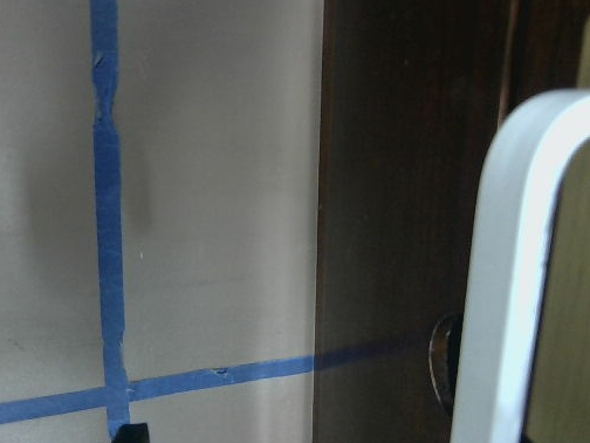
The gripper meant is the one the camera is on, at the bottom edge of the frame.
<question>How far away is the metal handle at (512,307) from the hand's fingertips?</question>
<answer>0.07 m.</answer>
